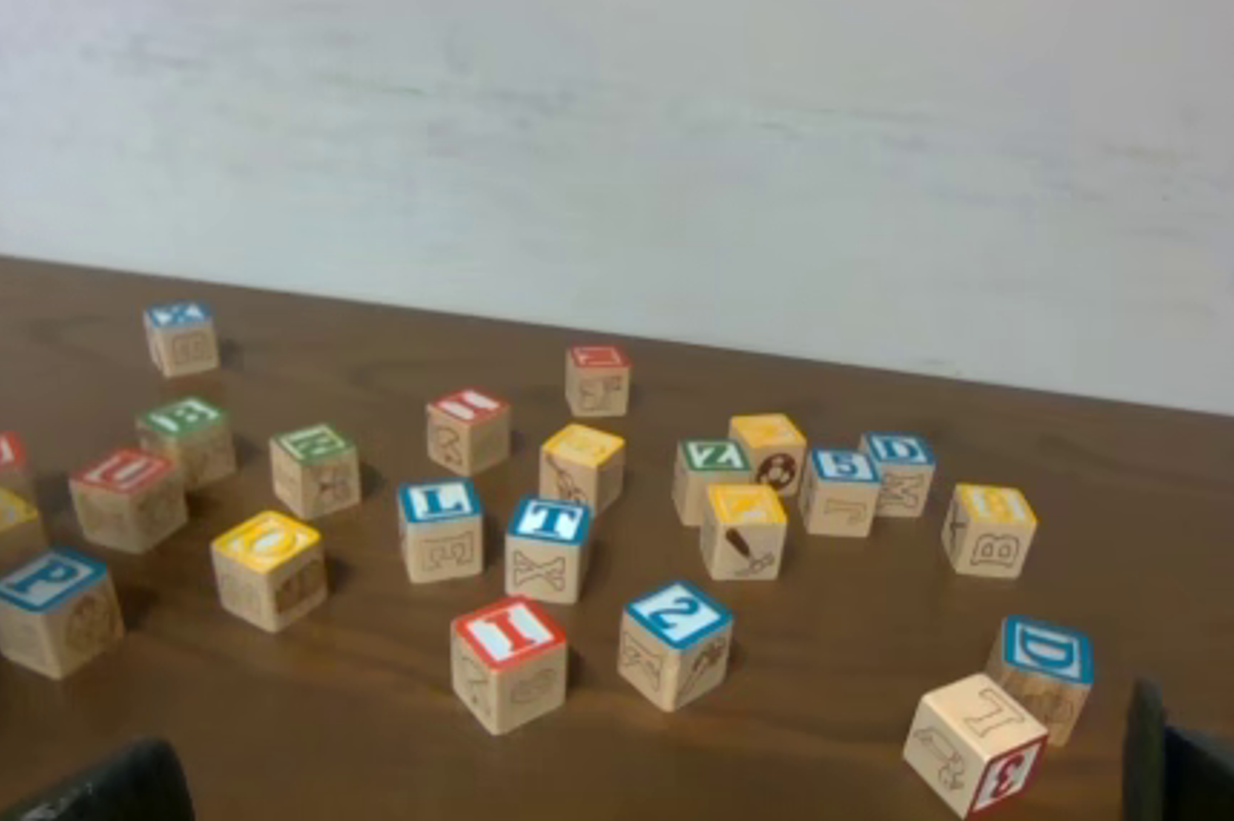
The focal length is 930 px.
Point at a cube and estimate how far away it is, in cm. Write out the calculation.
Position in the image: (980, 736)
Endpoints: (925, 696), (1020, 791)
Size in pixels = √((1020 − 925)² + (791 − 696)²) = 134 px
True size ≈ 4.5 cm
Distance from the camera = focal length × true size ÷ size in pixels = 930 × 4.5 ÷ 134 = 31.2 cm
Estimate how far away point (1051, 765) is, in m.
0.329
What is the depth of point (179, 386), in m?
0.514
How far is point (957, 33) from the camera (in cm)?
51.2
